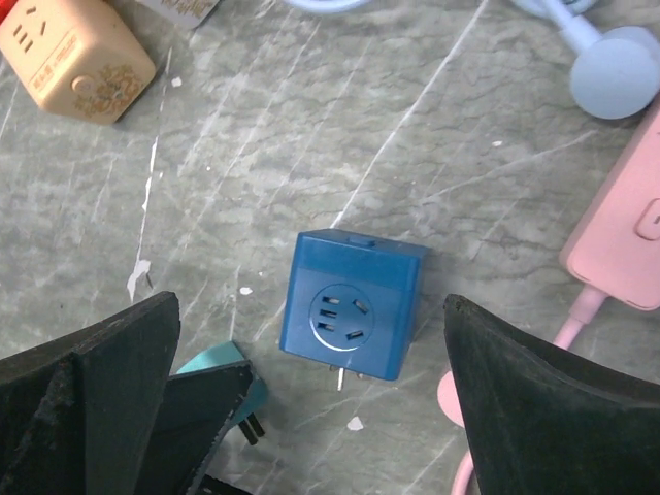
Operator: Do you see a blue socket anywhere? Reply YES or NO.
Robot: YES
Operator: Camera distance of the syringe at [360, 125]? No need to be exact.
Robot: no syringe in this image
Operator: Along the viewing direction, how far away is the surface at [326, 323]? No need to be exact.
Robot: around 0.21 m
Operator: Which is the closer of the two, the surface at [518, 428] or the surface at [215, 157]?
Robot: the surface at [518, 428]
